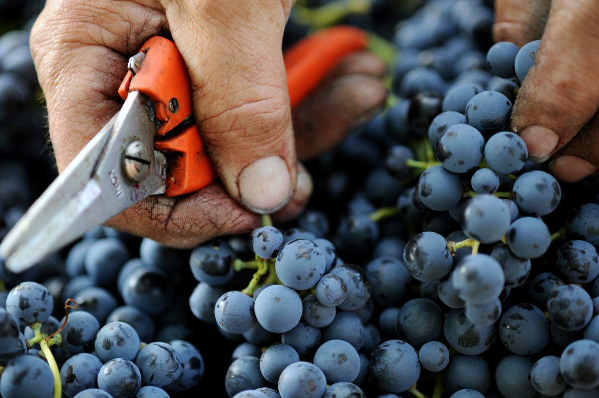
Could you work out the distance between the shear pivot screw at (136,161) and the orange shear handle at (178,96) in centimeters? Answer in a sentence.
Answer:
The straight-line distance between the shear pivot screw at (136,161) and the orange shear handle at (178,96) is 2.5 cm.
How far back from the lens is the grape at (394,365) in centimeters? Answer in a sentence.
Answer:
The photo places the grape at (394,365) at a depth of 22.1 cm.
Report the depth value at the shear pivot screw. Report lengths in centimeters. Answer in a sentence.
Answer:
The depth of the shear pivot screw is 21.2 cm.
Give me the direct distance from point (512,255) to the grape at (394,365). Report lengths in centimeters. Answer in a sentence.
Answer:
Point (512,255) and the grape at (394,365) are 4.4 cm apart.
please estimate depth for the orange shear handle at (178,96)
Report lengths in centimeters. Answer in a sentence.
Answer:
The orange shear handle at (178,96) appears at a camera distance of 22.7 cm.
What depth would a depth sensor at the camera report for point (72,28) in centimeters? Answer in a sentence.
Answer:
From where the picture was taken, point (72,28) is about 24.0 cm away.
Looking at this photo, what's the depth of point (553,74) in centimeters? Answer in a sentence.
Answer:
The range from the camera to point (553,74) is 21.4 cm.
